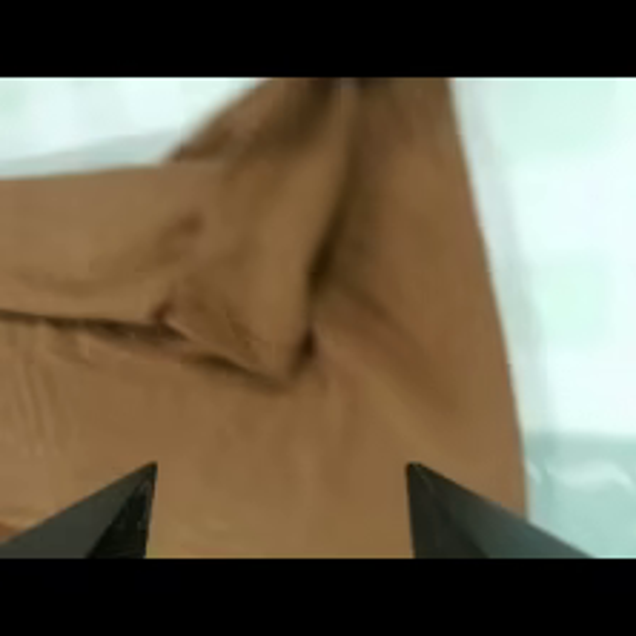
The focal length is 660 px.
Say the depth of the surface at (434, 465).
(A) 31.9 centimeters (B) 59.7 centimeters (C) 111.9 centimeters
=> A
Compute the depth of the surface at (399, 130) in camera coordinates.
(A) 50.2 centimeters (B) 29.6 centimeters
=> B
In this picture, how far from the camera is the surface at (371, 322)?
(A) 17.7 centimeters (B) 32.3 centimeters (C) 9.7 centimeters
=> B
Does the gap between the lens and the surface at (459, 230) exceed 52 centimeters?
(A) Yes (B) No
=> B
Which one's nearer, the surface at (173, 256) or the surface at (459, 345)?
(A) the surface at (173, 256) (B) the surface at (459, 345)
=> B
